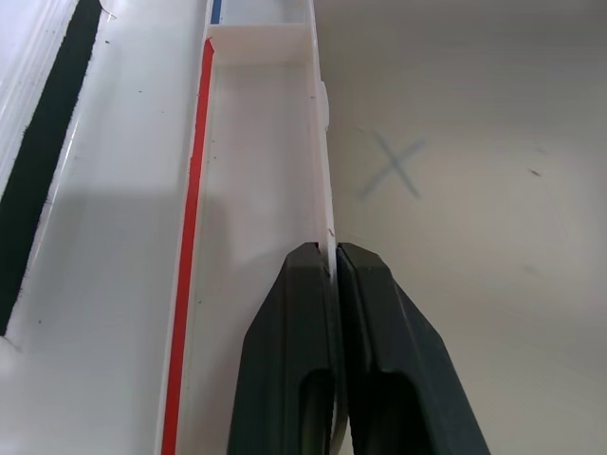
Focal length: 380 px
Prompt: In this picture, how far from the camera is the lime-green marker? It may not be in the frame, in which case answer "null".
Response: null

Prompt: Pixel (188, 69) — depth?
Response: About 13.7 centimeters.

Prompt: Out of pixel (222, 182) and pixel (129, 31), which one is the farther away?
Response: Pixel (129, 31).

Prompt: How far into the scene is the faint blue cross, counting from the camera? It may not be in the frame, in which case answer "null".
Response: About 11.8 centimeters.

